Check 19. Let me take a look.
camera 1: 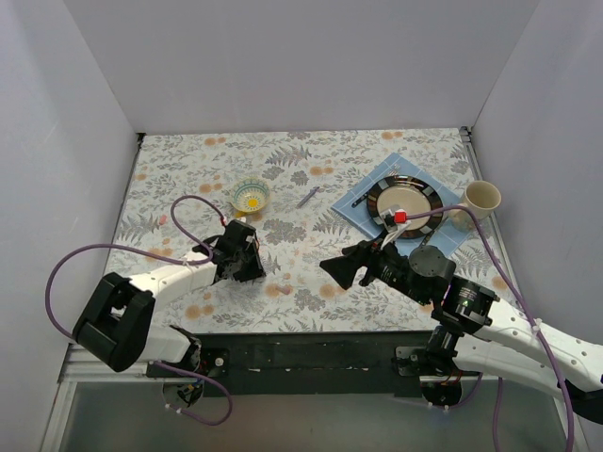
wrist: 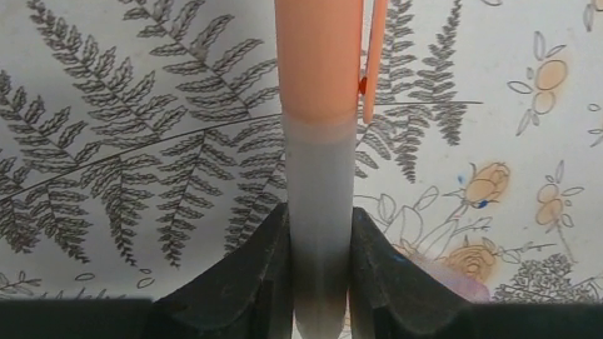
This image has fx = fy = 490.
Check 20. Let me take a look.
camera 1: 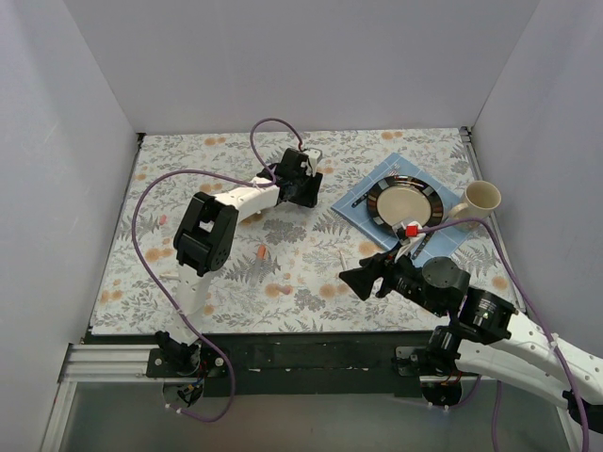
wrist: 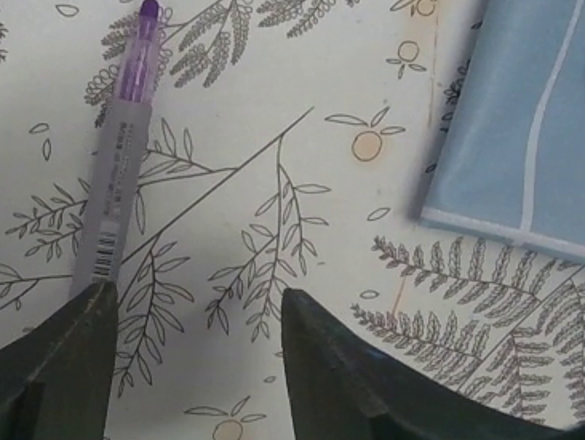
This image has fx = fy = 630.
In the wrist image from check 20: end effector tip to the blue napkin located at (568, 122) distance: 4.5 inches
